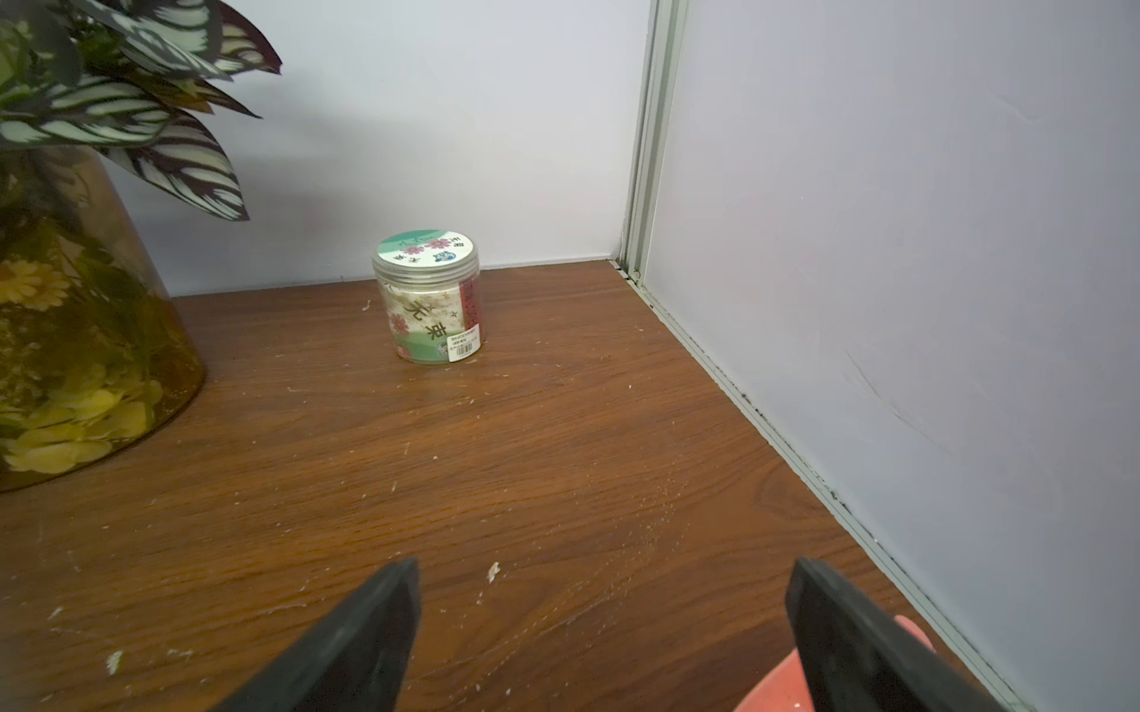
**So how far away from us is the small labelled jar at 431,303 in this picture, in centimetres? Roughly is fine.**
33

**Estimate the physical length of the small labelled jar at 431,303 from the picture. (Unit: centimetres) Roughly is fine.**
11

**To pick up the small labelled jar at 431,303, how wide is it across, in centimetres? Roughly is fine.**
8

